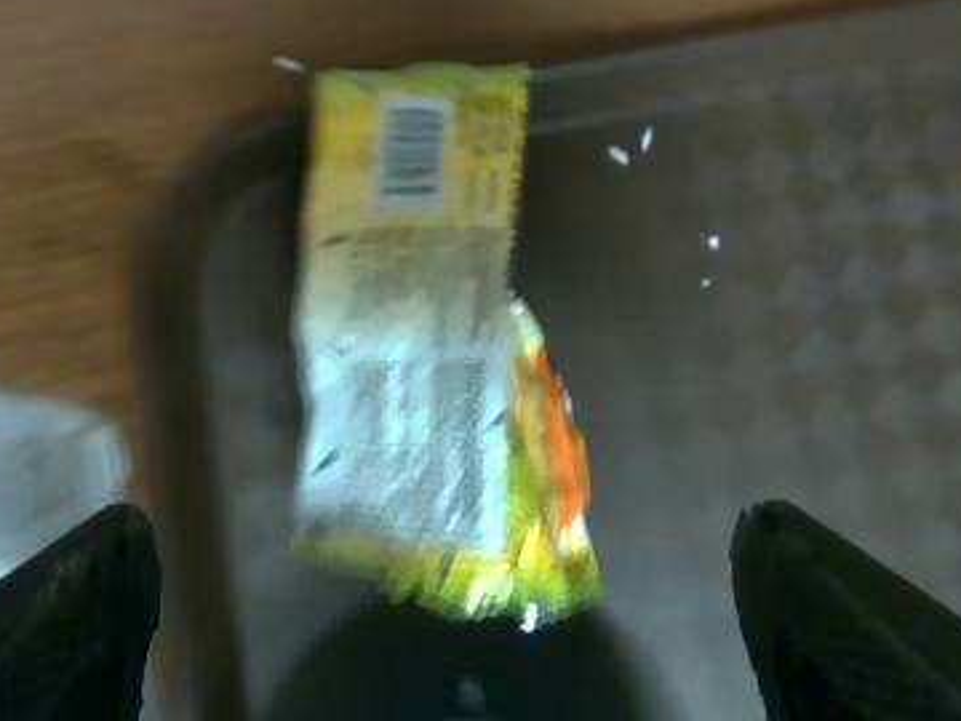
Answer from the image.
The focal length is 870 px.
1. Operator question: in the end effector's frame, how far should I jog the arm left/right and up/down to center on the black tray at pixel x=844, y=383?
Right: 10.6 centimetres / down: 6.3 centimetres
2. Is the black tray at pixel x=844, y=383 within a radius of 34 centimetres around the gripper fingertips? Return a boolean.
True
